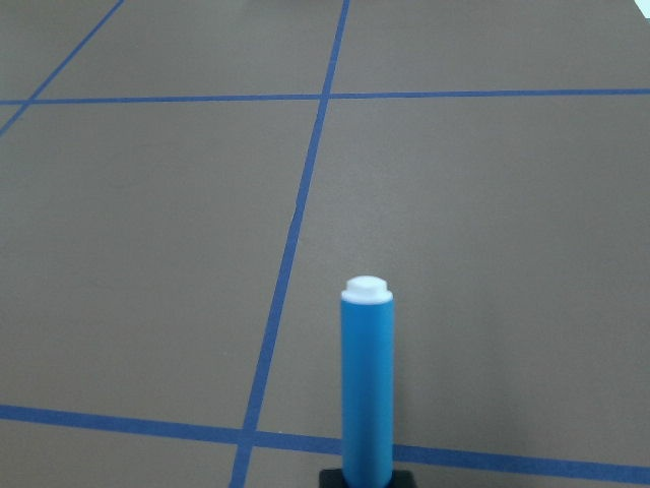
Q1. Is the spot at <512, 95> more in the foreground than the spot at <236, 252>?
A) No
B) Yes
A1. A

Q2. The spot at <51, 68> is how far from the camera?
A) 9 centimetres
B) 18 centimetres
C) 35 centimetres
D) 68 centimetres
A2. D

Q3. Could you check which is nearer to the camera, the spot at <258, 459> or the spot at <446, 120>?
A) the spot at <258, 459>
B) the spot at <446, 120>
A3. A

